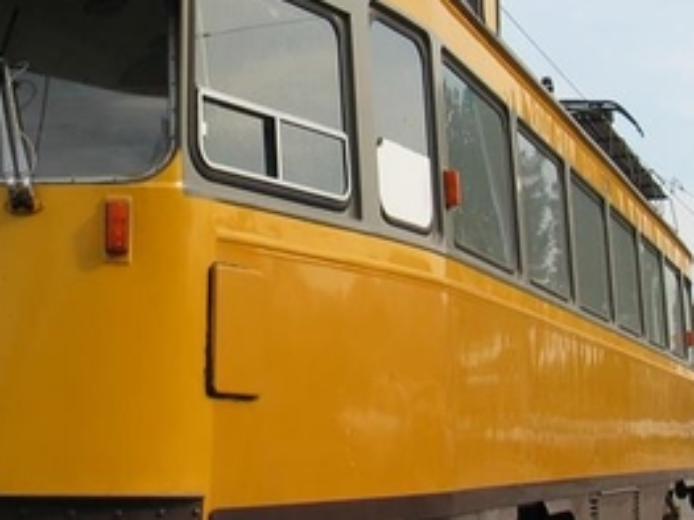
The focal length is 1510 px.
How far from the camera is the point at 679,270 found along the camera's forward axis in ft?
53.0

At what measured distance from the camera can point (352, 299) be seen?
5648mm

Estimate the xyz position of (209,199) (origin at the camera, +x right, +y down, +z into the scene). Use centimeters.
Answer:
(-46, -20, 502)

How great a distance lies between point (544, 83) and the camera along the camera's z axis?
973cm

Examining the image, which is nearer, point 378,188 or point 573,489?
point 378,188

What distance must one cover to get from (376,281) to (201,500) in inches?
51.0

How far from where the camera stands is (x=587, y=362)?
971 cm

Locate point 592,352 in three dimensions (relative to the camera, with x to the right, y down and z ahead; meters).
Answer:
(1.58, 0.59, 9.94)

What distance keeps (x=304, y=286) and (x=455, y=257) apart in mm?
1391

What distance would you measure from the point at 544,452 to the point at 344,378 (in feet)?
9.25

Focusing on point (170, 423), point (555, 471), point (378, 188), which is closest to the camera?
point (170, 423)

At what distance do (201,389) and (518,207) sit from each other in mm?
3554

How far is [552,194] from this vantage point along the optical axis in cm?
921

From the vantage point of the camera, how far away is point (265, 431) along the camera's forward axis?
17.0 feet

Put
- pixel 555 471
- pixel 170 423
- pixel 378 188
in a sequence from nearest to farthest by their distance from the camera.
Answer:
pixel 170 423, pixel 378 188, pixel 555 471

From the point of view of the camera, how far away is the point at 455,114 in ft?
23.1

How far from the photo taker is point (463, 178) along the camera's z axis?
23.2ft

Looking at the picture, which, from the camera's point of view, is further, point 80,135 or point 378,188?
point 378,188

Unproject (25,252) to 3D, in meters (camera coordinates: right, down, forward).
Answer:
(-1.05, -0.02, 4.85)

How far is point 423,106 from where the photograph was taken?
6.56m

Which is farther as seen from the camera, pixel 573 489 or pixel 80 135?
pixel 573 489

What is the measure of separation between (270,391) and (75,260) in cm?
84

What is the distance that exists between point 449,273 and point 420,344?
483 mm
